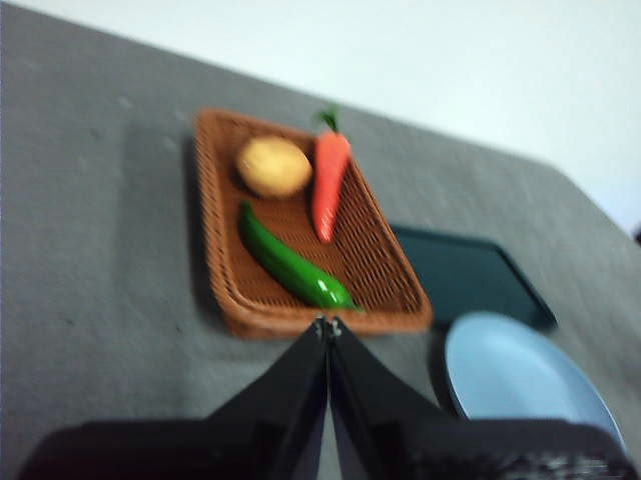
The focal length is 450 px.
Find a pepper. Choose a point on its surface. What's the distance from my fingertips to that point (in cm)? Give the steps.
Where the fingertips would meet: at (327, 332), depth ~ 13.3 cm
Pepper: at (290, 265), depth ~ 39.4 cm
Ahead = object depth - fingertip depth = 39.4 - 13.3 = 26.1 cm
Right of the fingertips ~ -3.2 cm
Down from the fingertips ~ -0.5 cm
Straight-line distance = sqrt(ahead**2 + right**2 + down**2) = sqrt(26.1**2 + (-3.2)**2 + (-0.5)**2) = 26.3 cm
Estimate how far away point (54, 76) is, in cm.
51.1
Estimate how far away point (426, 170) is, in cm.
78.6
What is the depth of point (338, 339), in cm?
11.3
